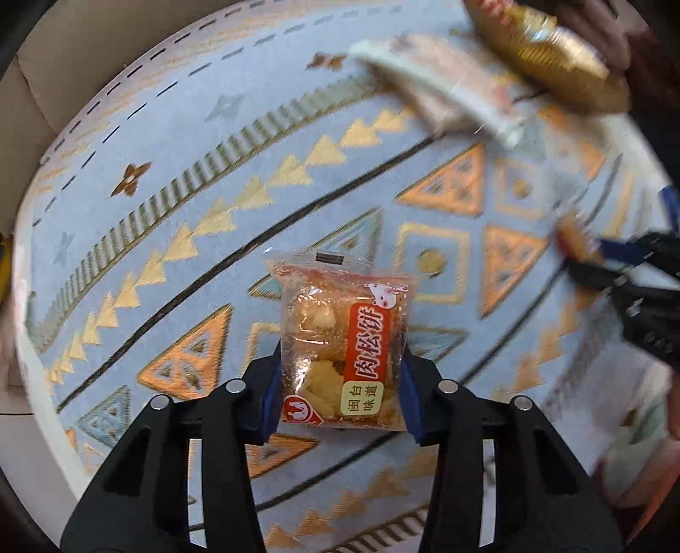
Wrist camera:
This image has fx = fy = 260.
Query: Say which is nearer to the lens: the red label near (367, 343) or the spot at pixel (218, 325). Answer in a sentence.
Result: Weighing the red label near (367, 343) against the spot at pixel (218, 325) for camera distance, the nearer is the red label near (367, 343).
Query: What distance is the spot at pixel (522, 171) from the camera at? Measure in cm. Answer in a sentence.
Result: Relative to the camera, the spot at pixel (522, 171) sits at a depth of 17.2 centimeters.
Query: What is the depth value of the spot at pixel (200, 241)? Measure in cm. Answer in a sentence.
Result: The spot at pixel (200, 241) has a depth from the camera of 15.4 centimeters.
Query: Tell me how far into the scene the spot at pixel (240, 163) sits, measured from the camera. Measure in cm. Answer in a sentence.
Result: From where the picture was taken, the spot at pixel (240, 163) is about 17.1 centimeters away.
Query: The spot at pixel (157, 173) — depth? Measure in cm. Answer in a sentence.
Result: From the viewpoint of this photo, the spot at pixel (157, 173) is 17.1 centimeters away.
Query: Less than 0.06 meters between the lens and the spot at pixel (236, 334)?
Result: no
